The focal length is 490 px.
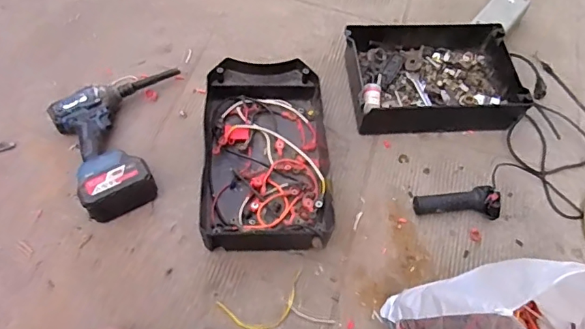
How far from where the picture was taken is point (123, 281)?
76.9cm

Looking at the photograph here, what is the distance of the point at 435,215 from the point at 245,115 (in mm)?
392

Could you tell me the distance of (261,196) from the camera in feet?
2.765

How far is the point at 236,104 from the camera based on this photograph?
36.67 inches

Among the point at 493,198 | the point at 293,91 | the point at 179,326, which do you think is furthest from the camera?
the point at 293,91

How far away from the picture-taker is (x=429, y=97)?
0.975 meters

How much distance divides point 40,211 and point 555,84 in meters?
1.029

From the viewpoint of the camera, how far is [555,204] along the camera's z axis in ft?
2.901

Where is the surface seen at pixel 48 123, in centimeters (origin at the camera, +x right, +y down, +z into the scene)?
(-43.7, -7.4, 87.5)

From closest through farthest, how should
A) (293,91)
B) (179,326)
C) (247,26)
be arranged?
1. (179,326)
2. (293,91)
3. (247,26)

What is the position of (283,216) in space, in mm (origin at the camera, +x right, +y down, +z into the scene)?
(-16, 87, 831)

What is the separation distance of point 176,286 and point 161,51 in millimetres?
490

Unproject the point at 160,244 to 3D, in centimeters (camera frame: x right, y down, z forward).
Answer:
(-21.7, 13.2, 80.5)

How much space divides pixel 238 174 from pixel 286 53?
0.311m

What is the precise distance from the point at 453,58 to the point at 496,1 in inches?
6.78

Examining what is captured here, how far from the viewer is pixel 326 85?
1002 millimetres

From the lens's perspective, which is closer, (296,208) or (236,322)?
(236,322)

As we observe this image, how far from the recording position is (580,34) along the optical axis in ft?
3.672

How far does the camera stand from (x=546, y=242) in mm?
854

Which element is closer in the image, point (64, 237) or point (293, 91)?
point (64, 237)

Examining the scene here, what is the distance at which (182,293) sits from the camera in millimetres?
766

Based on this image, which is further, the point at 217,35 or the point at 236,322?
the point at 217,35

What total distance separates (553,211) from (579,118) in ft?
0.778
